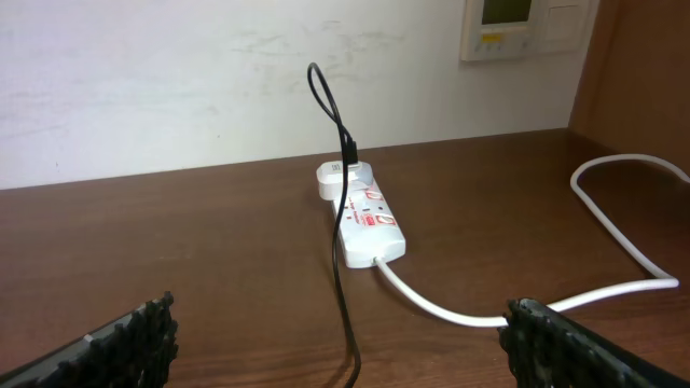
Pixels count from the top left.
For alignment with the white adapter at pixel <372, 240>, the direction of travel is right.
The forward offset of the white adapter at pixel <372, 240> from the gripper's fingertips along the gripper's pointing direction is 23.6 cm.
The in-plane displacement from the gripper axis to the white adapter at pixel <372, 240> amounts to 3.0 cm right and 12.3 cm down.
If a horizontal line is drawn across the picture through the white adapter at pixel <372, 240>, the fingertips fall below it.
